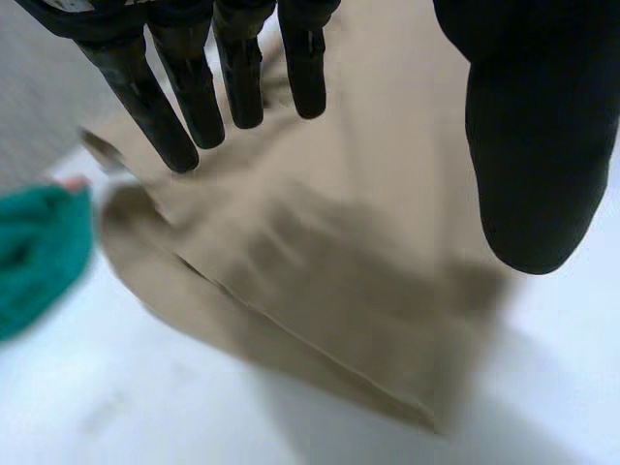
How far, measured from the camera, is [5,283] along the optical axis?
294 mm

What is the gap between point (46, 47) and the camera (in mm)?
567

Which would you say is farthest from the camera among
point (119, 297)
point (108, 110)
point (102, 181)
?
point (108, 110)

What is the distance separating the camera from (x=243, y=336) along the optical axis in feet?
0.629

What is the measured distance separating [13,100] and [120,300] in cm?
51.1

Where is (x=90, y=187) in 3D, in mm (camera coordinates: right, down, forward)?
(-261, -57, 448)

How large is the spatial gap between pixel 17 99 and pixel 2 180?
133 millimetres

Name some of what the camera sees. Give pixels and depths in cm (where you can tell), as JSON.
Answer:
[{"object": "khaki cloth", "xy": [320, 252]}, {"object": "green garment", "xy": [39, 252], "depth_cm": 33.0}]

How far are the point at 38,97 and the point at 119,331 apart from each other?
53.7 centimetres

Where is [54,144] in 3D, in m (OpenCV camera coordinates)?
(-0.422, -0.150, 0.621)

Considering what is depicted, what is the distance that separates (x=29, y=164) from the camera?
613mm

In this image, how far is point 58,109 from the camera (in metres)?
0.605

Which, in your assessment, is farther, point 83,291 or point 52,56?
point 52,56

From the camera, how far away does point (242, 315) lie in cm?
20.0

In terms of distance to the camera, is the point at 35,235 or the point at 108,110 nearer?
the point at 35,235

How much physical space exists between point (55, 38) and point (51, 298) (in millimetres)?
478

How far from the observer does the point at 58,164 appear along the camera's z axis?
63.3 cm

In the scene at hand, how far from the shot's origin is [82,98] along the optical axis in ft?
2.026
